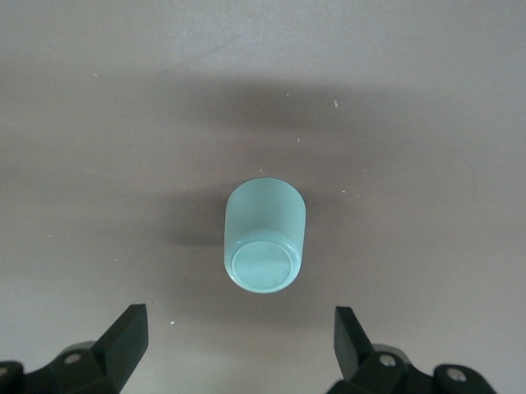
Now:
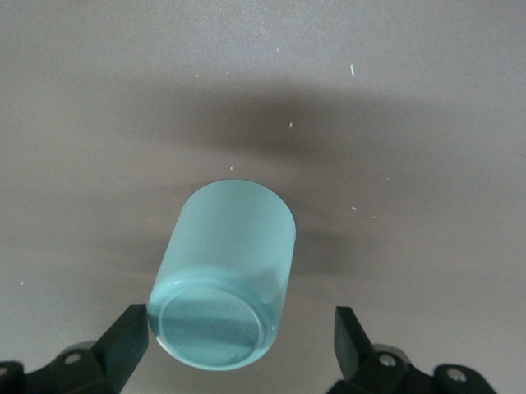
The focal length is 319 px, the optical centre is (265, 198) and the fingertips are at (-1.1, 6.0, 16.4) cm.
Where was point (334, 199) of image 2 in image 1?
[330, 186]
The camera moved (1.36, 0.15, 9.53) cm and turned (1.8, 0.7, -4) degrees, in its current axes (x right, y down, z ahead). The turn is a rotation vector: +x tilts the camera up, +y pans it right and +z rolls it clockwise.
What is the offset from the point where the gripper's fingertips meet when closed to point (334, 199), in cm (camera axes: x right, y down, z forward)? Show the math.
Same point in image 1: (330, 186)
Lens distortion: small
Corrected for the turn = (330, 186) rotated by (-1.8, -0.7, 4) degrees = (326, 200)
Parallax in x = 326 - 334 = -8 px, too small to triangulate
Depth by eye ≈ 19.5 cm
Right of the camera = (x - centre x) * depth / focal length = (334 - 265) * 19.5 / 319 = 4.2 cm
Down from the camera = (y - centre y) * depth / focal length = (199 - 198) * 19.5 / 319 = 0.1 cm
Offset = (right, down, depth) - fingertips = (4.2, 0.1, 19.5) - (-1.1, 6.0, 16.4) = (5.3, -5.9, 3.1) cm
If I closed now, would that point be between the fingertips? no
